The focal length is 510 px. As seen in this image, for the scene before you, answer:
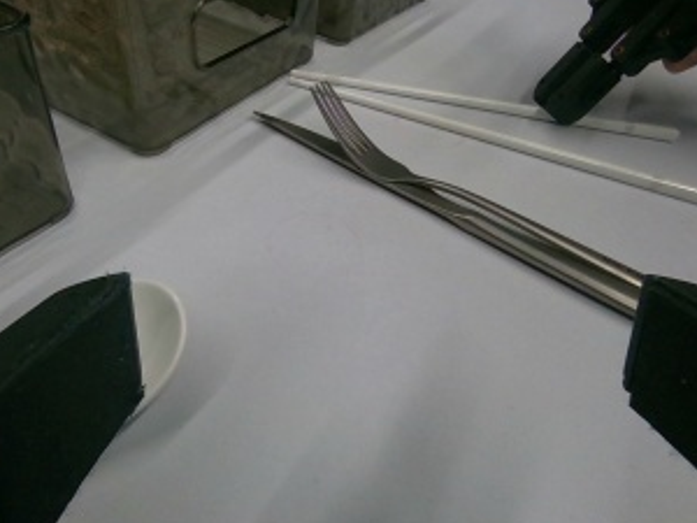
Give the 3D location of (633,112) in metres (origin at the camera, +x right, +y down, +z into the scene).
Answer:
(0.191, -0.100, 0.341)

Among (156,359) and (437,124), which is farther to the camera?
(437,124)

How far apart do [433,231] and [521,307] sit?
5.2 centimetres

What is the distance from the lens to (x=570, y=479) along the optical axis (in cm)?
16.0

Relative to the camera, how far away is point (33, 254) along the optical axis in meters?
0.188

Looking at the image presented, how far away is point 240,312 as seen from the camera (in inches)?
7.27

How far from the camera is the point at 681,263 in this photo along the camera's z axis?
24.1cm

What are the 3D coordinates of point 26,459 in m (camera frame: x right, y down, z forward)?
(-0.039, 0.024, 0.059)

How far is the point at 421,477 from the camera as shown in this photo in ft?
0.503

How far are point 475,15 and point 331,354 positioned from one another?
0.363 metres

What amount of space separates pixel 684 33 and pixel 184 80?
0.811 ft

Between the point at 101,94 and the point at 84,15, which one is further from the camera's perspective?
the point at 101,94

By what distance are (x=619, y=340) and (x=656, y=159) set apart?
158mm

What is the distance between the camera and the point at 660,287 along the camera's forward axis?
0.262ft

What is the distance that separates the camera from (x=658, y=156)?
306mm

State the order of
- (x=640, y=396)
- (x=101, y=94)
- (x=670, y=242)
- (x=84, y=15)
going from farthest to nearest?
(x=670, y=242), (x=101, y=94), (x=84, y=15), (x=640, y=396)

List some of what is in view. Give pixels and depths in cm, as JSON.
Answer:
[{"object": "spoon", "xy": [161, 333], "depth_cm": 16.1}, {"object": "fork", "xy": [368, 154], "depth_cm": 25.5}]

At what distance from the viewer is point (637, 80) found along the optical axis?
14.95 inches
